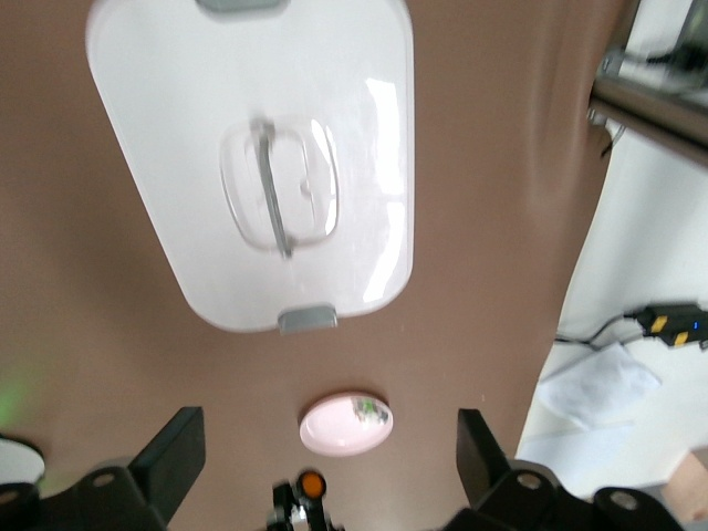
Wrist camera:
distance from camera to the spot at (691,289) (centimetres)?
Approx. 78.6 centimetres.
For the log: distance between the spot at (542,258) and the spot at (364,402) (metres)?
Approx. 0.403 metres.
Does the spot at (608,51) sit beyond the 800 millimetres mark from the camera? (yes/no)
No.
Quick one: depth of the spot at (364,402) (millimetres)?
Approx. 796 millimetres.
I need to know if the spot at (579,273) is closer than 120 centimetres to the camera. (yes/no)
Yes.
